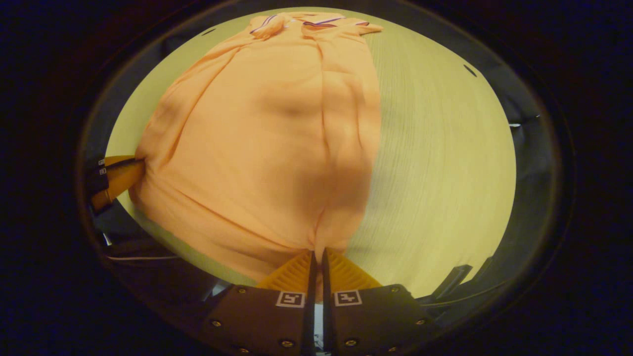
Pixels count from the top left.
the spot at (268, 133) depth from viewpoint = 12.3 centimeters
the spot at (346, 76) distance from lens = 12.2 centimeters
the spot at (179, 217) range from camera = 12.2 centimeters
